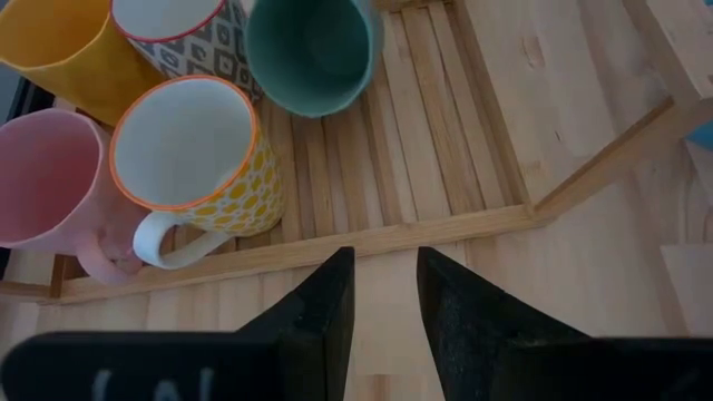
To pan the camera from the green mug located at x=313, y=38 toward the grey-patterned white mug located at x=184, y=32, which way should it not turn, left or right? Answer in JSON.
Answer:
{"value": "right"}
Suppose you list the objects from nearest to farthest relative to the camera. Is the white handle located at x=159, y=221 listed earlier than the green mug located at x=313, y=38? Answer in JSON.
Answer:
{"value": "yes"}
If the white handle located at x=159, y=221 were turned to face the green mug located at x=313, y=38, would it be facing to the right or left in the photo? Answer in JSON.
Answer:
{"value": "right"}
